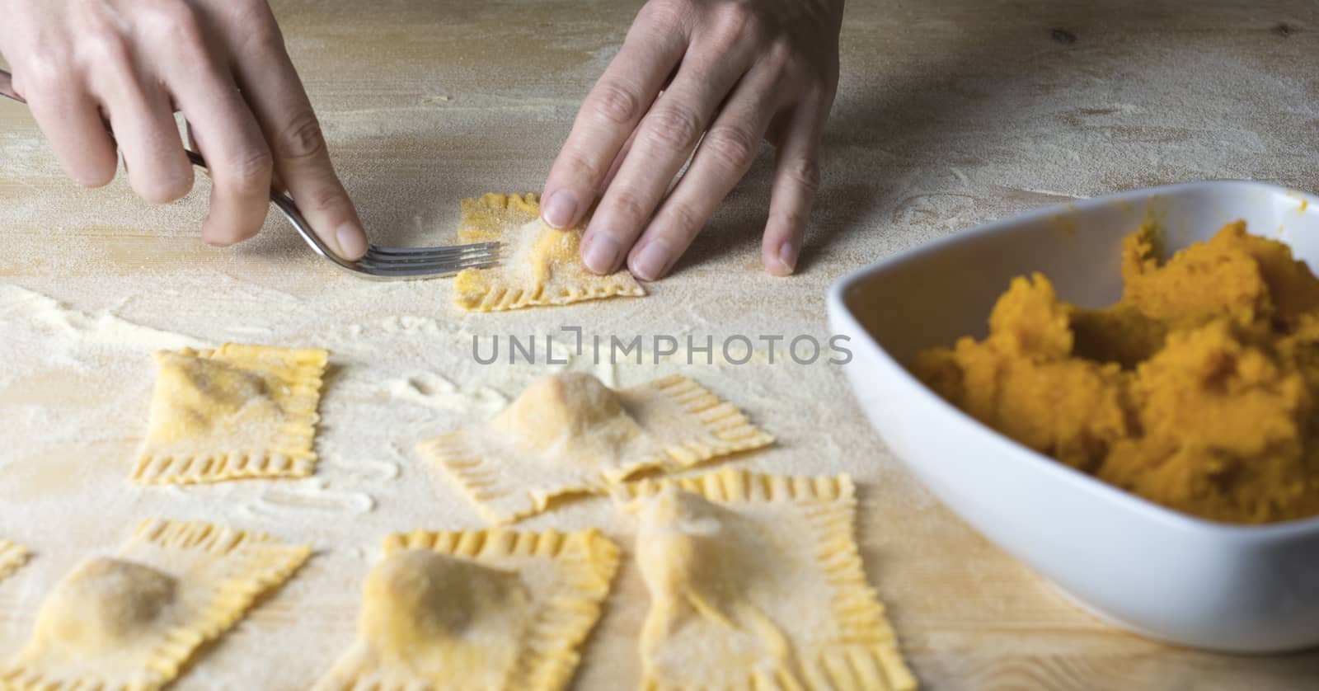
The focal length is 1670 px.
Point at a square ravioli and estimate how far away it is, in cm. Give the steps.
Pixel: (586, 440)
Edge pixels: (428, 459), (742, 414)
Span in the image = √((742 - 428)² + (459 - 414)²) = 317 px
True span ≈ 7.5 cm
Depth = focal length · true span / span in the image = 1670 · 7.5 / 317 = 39.5 cm
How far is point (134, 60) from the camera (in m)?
0.456
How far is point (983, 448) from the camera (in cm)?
33.3
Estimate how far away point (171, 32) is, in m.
0.453
